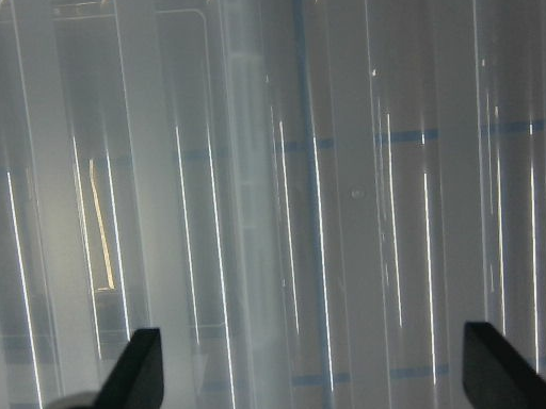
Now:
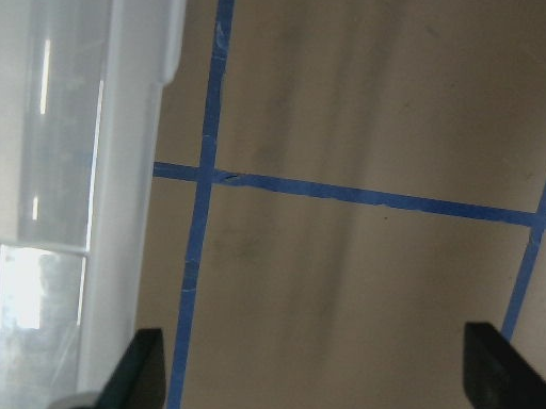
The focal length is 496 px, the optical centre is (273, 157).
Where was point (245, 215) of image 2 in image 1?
[342, 167]
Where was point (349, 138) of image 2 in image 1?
[400, 97]
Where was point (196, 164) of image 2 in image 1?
[303, 137]
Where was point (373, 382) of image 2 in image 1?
[467, 277]
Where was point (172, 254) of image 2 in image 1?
[298, 206]
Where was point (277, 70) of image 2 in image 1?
[341, 63]
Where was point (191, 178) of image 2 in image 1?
[300, 149]
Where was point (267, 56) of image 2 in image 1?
[332, 56]
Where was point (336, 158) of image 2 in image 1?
[394, 113]
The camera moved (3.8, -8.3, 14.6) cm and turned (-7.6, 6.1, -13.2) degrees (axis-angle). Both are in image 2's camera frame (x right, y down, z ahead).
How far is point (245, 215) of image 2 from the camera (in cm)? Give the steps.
Same point in image 1: (342, 167)
Lens distortion: small
Without the rotation = (342, 167) rotated by (7.6, -6.1, 13.2) degrees = (293, 111)
Parallax in y = 111 − 215 = -104 px
Pixels from centre = 111 − 157 = -46 px
Depth = (focal length × move down − pixels from centre × move ahead) / parallax = (496 × (-8.3) − (-46) × 14.6) / (-104) = (-4116.8 − (-671.6)) / (-104) = -3445.2 / (-104) = 33.1 cm
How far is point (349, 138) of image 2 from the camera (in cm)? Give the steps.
Same point in image 1: (400, 97)
Lens distortion: small
Without the rotation = (400, 97) rotated by (7.6, -6.1, 13.2) degrees = (365, 56)
Parallax in y = 56 − 138 = -82 px
Pixels from centre = 56 − 157 = -101 px
Depth = (focal length × move down − pixels from centre × move ahead) / parallax = (496 × (-8.3) − (-101) × 14.6) / (-82) = (-4116.8 − (-1474.6)) / (-82) = -2642.2 / (-82) = 32.2 cm
